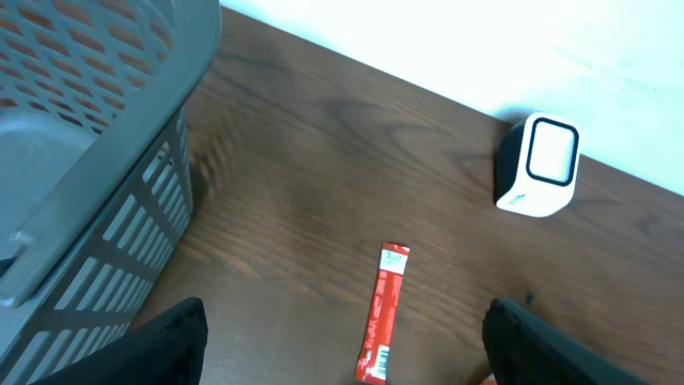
Measuring sideways from the white barcode scanner, which edge of the frame, left or right, could a ruler reach in the shortest distance?
Answer: right
Rotating the image by a half turn, which half holds the basket at (105, 59), left or right?
Answer: right
Is the horizontal gap from the white barcode scanner to the right edge bigger than half the image width?
Answer: no
